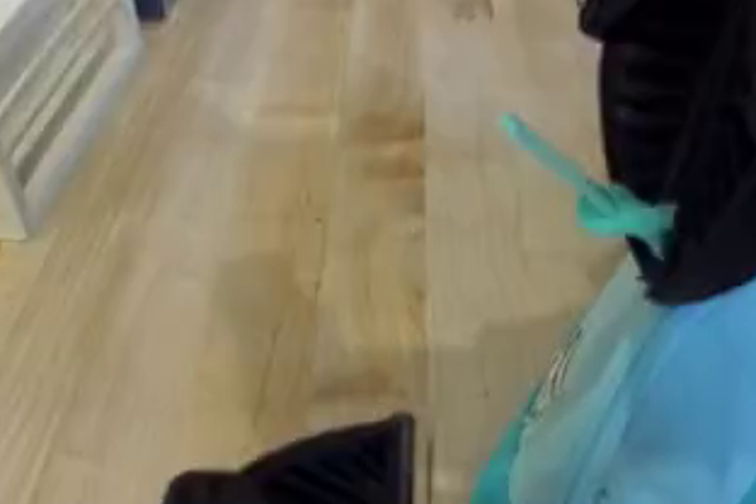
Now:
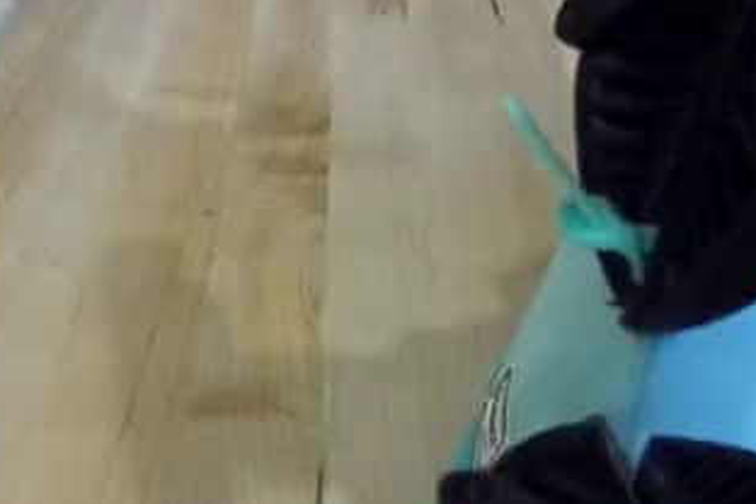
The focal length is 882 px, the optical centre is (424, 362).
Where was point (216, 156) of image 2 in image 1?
[323, 167]
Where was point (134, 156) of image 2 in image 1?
[250, 173]
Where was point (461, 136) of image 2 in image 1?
[548, 129]
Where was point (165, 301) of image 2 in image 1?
[285, 302]
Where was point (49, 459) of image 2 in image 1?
[196, 443]
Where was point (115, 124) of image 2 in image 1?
[232, 146]
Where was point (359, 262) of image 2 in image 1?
[456, 255]
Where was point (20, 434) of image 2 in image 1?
[171, 423]
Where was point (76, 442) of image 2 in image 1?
[217, 428]
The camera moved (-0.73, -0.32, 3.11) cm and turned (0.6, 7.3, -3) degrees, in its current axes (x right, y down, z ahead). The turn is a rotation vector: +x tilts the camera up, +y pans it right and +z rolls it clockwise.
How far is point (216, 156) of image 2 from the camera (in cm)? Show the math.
In image 1: (323, 167)
Lens distortion: small
With the camera's turn undone = (323, 167) rotated by (-0.6, -7.3, 3) degrees = (218, 164)
Disparity in y = 164 - 156 = 8 px, too small to triangulate
Depth ≈ 41.0 cm
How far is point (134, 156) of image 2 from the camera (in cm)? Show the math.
In image 1: (250, 173)
Lens distortion: small
With the camera's turn undone = (250, 173) rotated by (-0.6, -7.3, 3) degrees = (141, 164)
Disparity in y = 164 - 156 = 8 px, too small to triangulate
Depth ≈ 40.1 cm
